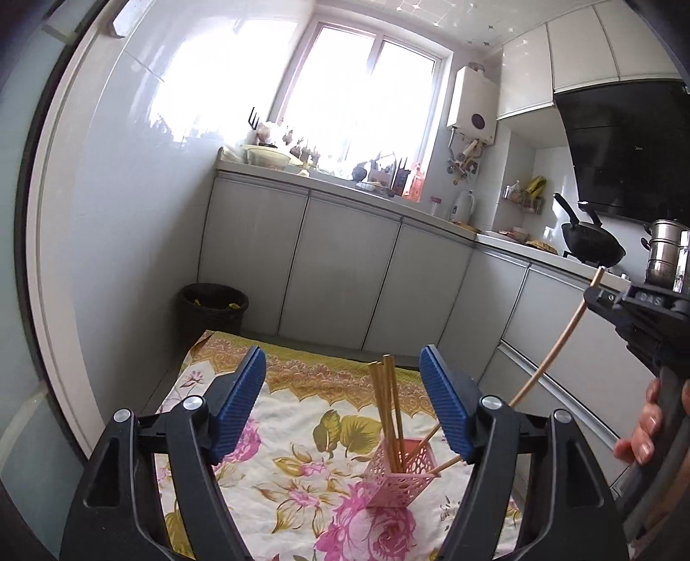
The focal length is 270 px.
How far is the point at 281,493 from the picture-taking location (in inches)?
10.95

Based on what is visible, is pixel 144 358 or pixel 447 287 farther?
pixel 447 287

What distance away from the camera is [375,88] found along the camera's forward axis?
1512 millimetres

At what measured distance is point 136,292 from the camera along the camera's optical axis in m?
0.526

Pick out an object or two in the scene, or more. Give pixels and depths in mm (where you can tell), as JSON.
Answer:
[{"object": "quilted floral cloth", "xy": [301, 496], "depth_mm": 283}, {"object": "pink holder", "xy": [398, 474], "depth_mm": 260}, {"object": "woven bin", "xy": [214, 306]}, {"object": "black wok", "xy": [593, 246]}]

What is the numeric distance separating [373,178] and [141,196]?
1.350 m

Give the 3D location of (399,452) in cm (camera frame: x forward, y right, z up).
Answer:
(31.5, 7.7, -24.2)

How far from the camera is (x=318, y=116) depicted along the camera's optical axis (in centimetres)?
152.3

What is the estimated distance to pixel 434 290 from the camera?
4.017 ft

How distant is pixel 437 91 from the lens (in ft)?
5.011

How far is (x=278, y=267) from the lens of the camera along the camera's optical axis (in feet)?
3.523

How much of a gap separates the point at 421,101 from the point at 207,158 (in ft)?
5.185

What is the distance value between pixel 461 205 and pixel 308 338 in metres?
1.254

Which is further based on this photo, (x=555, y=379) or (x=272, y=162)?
(x=272, y=162)

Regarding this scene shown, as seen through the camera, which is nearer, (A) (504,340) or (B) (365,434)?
(B) (365,434)

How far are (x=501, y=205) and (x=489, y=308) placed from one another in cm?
78.5

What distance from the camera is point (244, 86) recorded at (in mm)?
846

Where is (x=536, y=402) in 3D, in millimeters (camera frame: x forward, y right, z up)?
(643, 634, -398)
